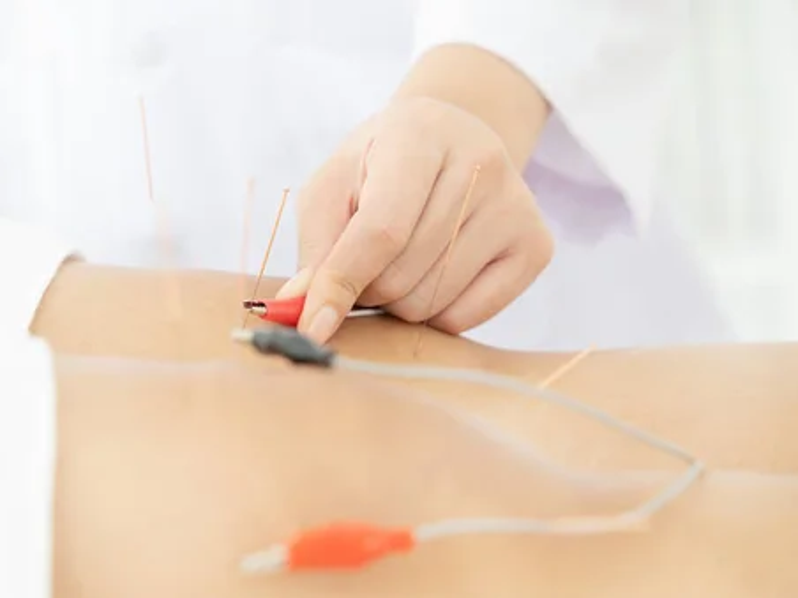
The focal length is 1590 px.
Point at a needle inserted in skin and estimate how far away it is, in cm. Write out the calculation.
Position in the image: (447, 256)
Endpoints: (414, 357), (479, 164)
Size in the image = sqrt((479 - 414)**2 + (357 - 164)**2) = 204 px
Physical size ~ 6.8 cm
Distance from the camera = focal length * physical size / size in the image = 1590 * 6.8 / 204 = 53.0 cm
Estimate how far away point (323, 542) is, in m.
0.382
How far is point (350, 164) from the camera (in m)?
0.550
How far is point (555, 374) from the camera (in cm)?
51.8
